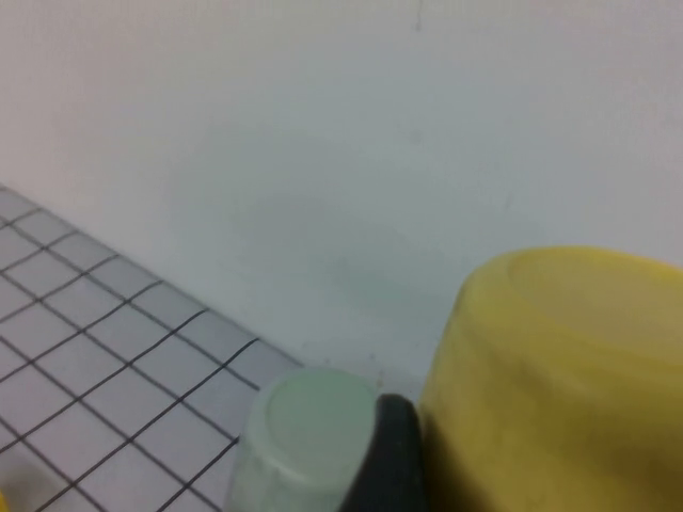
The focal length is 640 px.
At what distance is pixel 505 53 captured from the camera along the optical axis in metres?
0.253

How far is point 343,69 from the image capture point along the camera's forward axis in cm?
30.1

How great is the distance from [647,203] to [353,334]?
0.626ft

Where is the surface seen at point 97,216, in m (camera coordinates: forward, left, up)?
(0.497, 0.180, 0.037)

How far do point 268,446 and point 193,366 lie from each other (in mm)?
201

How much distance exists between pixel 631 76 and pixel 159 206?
31.0cm

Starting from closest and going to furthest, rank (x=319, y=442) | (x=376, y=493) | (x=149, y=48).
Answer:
(x=376, y=493) < (x=319, y=442) < (x=149, y=48)

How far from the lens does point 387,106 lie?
11.66 inches

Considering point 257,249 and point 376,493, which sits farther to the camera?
point 257,249

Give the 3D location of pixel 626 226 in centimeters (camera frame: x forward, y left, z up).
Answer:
(25.8, -11.7, 1.5)

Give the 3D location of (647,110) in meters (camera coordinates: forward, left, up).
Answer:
(0.234, -0.113, 0.055)

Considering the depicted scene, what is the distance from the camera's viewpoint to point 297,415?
0.839 feet

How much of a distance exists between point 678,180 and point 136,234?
362 millimetres

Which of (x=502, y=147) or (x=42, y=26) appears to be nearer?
(x=502, y=147)

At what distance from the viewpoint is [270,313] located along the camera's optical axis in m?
0.435

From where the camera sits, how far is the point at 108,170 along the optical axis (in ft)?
1.504

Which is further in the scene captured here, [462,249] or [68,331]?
[68,331]

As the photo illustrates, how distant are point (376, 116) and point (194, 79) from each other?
119 millimetres

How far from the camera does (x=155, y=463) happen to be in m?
0.372

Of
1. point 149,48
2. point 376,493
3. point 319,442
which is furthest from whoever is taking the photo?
point 149,48

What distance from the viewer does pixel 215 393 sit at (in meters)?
0.415

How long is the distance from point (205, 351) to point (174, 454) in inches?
3.19

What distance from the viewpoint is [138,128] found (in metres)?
0.415
